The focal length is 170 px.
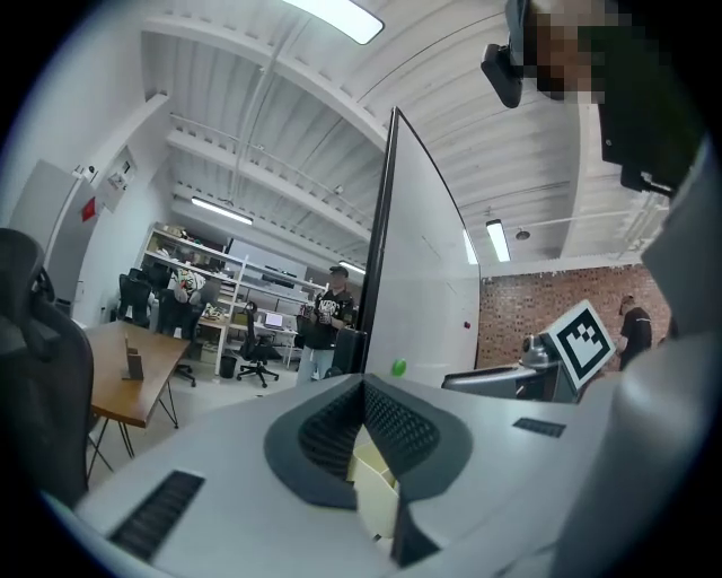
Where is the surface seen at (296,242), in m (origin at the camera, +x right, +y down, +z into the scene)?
(-1.706, -1.185, 4.208)

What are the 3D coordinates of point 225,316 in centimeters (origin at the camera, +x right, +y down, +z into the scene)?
(-234.2, 50.3, 245.1)

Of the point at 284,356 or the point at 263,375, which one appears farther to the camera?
the point at 284,356

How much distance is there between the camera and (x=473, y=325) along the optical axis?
91.0 cm

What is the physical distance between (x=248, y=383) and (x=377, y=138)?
139.15 inches

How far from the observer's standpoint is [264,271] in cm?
378.3

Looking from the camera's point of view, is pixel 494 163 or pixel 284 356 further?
pixel 284 356

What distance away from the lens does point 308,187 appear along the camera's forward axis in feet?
8.168

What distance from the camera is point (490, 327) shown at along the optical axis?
3.069 meters

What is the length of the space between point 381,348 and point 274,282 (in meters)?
4.859

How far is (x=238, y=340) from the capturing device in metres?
3.701

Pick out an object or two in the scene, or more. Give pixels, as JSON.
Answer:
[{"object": "person", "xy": [328, 321]}, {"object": "cream box", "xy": [371, 484]}]

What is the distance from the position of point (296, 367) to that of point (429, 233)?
12.958 feet

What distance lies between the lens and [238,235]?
357.9 centimetres

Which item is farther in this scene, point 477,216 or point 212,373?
point 477,216

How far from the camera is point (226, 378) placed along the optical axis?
1.957 meters

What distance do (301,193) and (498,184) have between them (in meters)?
2.894

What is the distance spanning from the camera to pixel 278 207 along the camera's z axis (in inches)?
122.58
